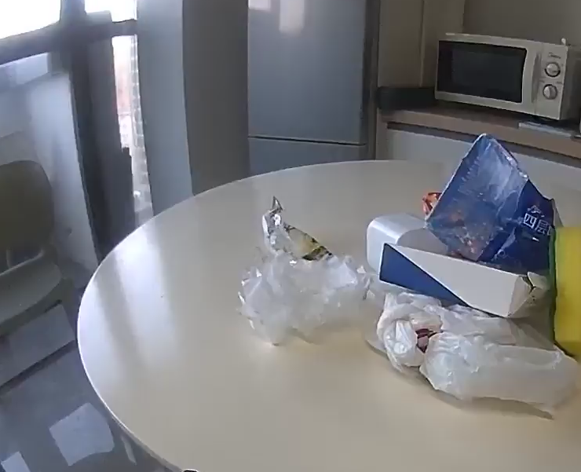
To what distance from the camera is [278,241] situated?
0.518 metres

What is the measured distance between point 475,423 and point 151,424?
208 mm

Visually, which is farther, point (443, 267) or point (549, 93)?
point (549, 93)

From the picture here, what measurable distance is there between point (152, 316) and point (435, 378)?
26.1 cm

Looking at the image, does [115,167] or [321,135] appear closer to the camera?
[321,135]

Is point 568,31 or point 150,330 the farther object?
point 568,31

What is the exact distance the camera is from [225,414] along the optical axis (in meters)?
0.293

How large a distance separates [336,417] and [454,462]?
7.9cm

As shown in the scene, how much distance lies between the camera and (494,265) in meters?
0.358

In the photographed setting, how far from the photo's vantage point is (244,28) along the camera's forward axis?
6.012 ft

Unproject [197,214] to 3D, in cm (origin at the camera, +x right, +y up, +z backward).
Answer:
(-13.1, 3.3, -67.2)

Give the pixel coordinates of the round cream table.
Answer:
(323, 454)

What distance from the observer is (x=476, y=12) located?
1.682m

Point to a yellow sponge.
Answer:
[576, 293]

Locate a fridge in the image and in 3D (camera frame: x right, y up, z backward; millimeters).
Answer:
[312,38], at (39, 659, -1513)

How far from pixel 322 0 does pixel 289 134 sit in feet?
1.591

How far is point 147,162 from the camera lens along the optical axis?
213.1cm

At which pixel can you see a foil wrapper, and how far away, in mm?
(288, 234), 525 mm

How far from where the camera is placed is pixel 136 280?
0.495 metres

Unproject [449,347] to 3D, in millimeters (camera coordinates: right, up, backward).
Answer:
(94, -65, -269)

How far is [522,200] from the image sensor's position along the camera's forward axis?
0.333m

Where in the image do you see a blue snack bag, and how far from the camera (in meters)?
(492,203), 0.355 meters
